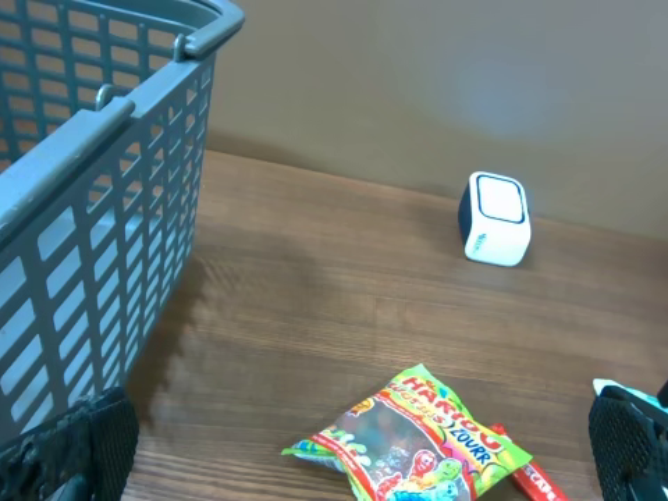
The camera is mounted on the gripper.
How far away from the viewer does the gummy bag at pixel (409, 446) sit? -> 36.1 cm
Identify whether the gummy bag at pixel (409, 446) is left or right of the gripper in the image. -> right
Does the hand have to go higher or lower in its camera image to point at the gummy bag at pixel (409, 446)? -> down
